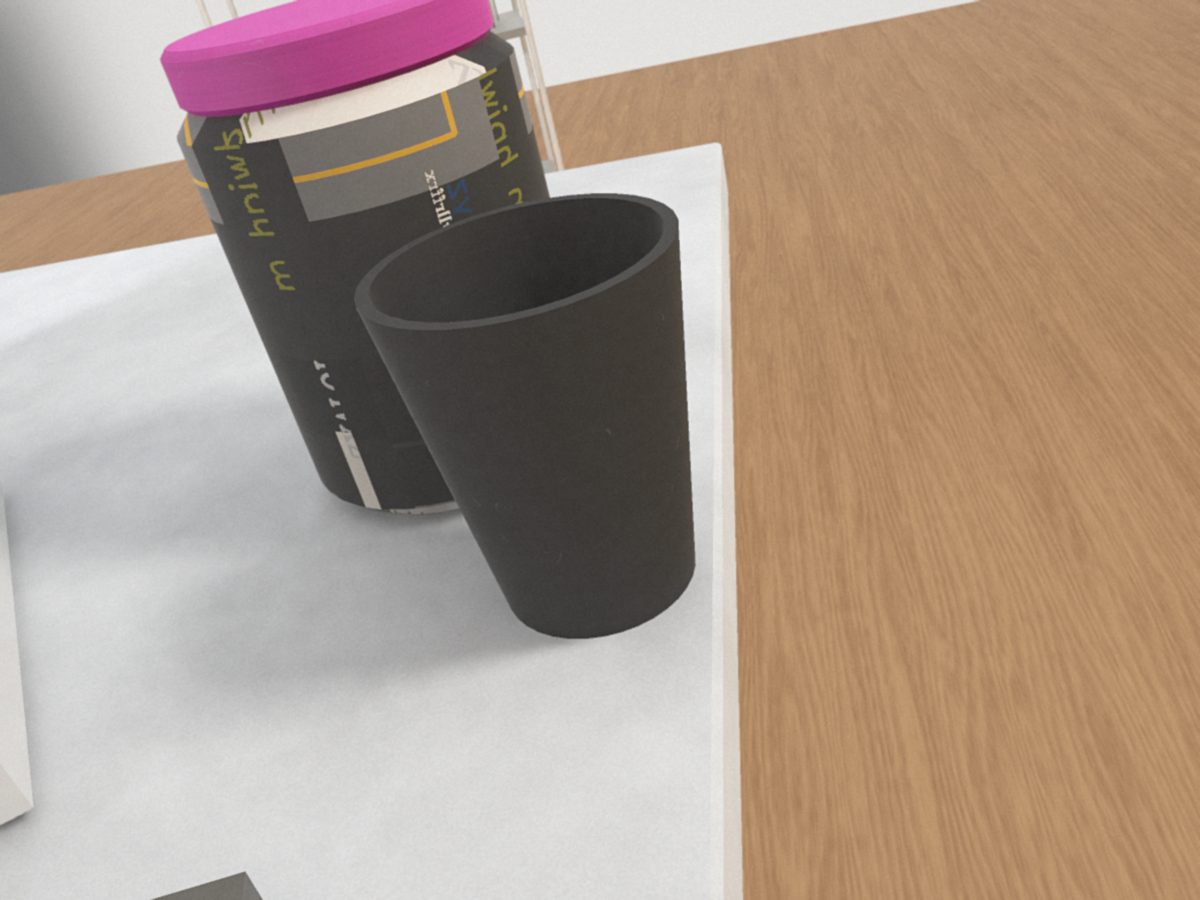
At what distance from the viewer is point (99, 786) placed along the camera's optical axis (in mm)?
220

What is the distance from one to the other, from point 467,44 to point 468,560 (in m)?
0.13

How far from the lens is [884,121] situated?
301.9cm

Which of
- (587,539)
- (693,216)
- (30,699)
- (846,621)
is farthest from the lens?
(846,621)

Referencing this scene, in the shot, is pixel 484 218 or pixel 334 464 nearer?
pixel 484 218

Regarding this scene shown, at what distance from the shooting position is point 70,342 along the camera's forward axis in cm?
47.9

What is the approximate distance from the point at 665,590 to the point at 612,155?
3.25m

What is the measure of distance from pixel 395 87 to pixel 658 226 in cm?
7.1

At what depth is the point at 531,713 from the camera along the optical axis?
21.1 cm

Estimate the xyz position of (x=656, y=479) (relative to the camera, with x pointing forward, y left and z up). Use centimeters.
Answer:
(20.9, -1.2, -0.6)

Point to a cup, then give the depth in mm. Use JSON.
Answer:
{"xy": [553, 398], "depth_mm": 187}

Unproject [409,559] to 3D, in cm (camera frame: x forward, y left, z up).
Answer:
(26.8, 5.0, -2.9)

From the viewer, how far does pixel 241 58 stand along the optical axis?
22.1 centimetres

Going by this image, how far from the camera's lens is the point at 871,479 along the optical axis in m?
1.53

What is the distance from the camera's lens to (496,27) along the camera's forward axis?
190.1 centimetres

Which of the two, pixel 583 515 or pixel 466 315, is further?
pixel 466 315

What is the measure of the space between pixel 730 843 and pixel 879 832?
92.8 centimetres

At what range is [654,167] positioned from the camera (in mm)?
520
